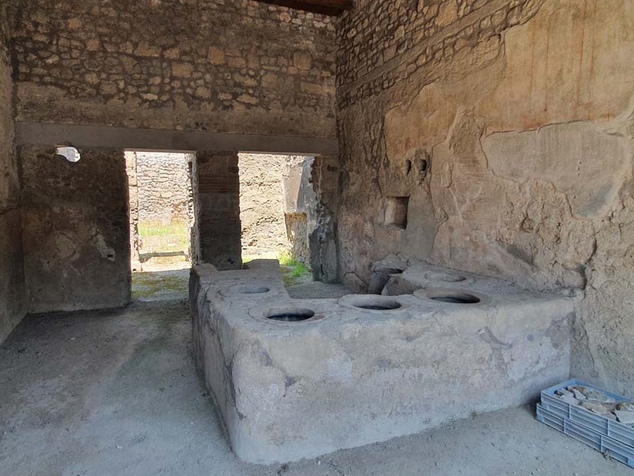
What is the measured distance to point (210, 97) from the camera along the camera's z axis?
5.22m

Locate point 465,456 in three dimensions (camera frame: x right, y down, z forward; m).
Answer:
(0.76, 1.12, 2.17)

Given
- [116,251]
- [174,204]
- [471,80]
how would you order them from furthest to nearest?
[174,204], [116,251], [471,80]

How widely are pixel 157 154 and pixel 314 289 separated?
1005cm

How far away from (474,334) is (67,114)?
16.0 ft

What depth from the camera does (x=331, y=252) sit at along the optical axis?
20.3ft

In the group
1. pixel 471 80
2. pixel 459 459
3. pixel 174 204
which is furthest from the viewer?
pixel 174 204

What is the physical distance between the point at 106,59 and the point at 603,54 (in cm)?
493

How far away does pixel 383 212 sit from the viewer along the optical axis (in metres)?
4.99

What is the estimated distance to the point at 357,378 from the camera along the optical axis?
2206 mm

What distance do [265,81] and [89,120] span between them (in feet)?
7.55

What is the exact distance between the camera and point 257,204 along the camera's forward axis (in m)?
11.8

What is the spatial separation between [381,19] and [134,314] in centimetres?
455

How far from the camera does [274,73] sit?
5.55 m

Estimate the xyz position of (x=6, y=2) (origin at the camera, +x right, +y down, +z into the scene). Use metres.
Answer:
(-3.43, -2.60, 4.21)

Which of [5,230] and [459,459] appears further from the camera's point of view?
[5,230]

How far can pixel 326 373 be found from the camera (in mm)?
2135

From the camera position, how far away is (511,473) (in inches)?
80.7

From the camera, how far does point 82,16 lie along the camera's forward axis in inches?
180

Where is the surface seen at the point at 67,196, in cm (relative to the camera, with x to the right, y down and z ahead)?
(-298, -50, 465)

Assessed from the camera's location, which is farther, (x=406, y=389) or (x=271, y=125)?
(x=271, y=125)

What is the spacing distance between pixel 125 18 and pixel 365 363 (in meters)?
4.93

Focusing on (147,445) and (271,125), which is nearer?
(147,445)
